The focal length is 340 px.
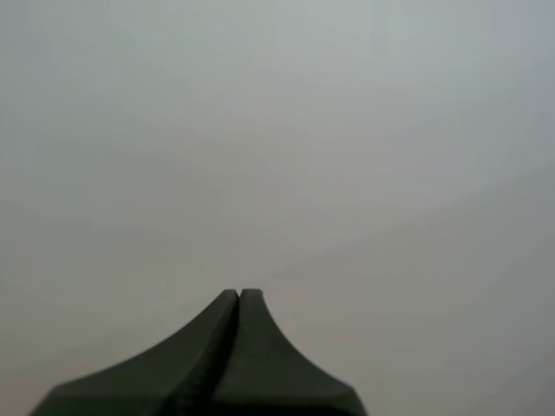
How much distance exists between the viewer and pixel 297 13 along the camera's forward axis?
0.262 metres

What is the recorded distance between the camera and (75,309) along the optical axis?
0.340 meters

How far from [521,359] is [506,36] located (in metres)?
0.301

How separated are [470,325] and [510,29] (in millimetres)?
261

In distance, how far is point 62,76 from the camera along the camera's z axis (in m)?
0.276

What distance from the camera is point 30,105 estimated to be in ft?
0.923

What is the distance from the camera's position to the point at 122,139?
0.939 feet

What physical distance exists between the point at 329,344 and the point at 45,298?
291 mm

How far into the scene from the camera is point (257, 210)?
0.298 meters

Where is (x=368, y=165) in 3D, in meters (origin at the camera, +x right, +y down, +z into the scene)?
(0.075, -0.038, 0.284)

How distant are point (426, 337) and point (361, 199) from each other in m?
0.159

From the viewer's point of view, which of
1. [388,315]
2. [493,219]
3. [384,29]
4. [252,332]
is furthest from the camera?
[388,315]

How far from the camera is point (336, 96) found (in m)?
0.272

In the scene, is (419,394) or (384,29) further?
(419,394)

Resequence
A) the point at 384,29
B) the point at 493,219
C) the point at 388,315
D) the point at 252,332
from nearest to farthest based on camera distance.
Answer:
the point at 252,332 < the point at 384,29 < the point at 493,219 < the point at 388,315

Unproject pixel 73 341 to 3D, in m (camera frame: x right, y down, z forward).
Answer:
(-0.219, 0.138, 0.354)

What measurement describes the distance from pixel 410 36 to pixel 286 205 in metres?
0.168

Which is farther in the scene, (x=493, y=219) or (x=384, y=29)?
(x=493, y=219)

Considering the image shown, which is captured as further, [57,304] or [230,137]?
[57,304]

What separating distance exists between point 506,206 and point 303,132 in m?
0.187

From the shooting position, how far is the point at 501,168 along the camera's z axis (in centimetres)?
28.0

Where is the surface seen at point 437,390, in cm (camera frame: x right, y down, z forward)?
(16.6, 18.8, 34.9)

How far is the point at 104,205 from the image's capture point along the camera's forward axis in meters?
0.304
